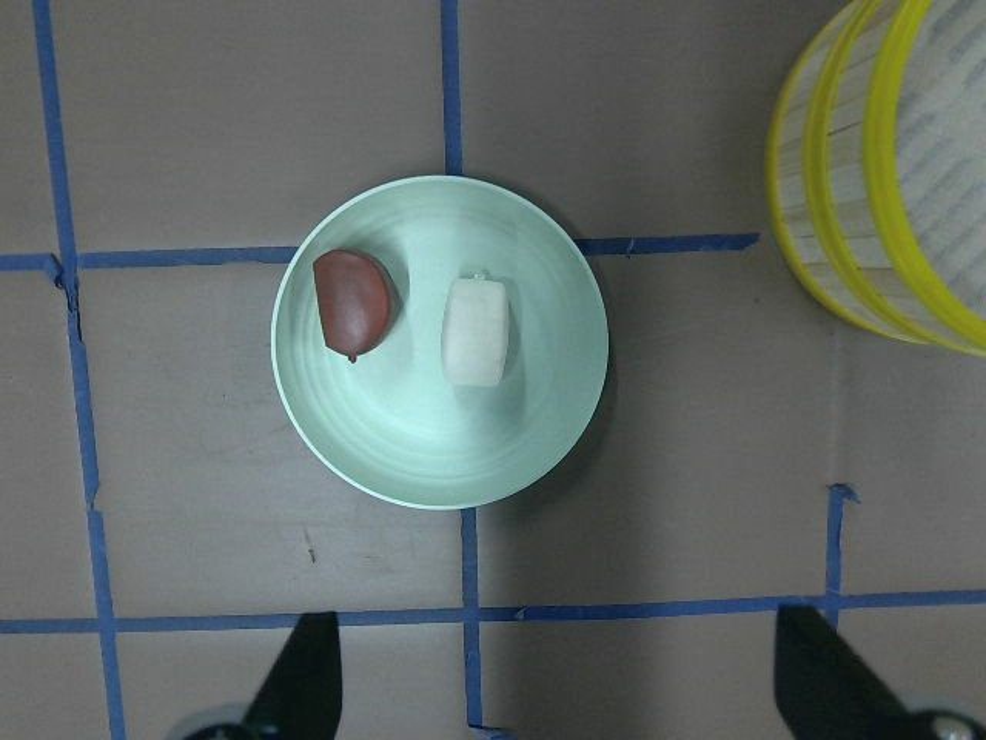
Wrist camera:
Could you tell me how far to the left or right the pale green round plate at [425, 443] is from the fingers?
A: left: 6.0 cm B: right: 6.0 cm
A
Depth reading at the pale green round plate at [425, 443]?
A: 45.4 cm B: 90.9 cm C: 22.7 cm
A
